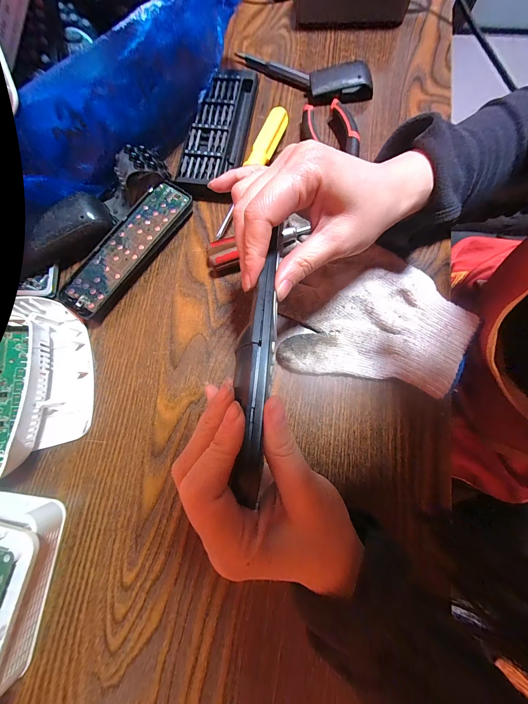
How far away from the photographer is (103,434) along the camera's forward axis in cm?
21.0

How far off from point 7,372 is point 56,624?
0.196 metres

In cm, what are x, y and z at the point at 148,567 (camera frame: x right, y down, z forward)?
(-8.9, 16.5, 18.7)

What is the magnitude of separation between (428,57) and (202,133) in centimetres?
27.4

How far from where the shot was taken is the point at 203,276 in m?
0.239

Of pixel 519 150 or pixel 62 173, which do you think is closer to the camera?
pixel 519 150

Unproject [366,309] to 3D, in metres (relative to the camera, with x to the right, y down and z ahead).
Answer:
(0.092, -0.038, 0.217)

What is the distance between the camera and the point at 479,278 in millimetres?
331

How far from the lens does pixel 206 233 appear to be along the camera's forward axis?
9.78 inches

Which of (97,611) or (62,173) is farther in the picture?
(62,173)

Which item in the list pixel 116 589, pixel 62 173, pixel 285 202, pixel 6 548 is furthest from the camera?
pixel 62 173

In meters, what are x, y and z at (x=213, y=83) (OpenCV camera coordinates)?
(-0.055, -0.291, 0.264)

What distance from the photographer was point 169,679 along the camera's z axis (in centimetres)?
17.2

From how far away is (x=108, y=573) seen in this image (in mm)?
186

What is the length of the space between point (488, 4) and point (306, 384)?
70.83 inches

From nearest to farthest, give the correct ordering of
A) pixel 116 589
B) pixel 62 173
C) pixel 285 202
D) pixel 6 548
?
pixel 285 202 → pixel 6 548 → pixel 116 589 → pixel 62 173

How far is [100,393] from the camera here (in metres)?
0.218

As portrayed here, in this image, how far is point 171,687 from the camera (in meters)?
0.171

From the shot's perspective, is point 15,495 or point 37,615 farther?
point 15,495

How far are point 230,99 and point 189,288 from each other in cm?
21.5

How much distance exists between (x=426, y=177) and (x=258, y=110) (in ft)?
0.748

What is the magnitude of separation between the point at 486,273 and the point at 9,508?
22.35 inches

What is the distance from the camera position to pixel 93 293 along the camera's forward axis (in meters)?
0.223
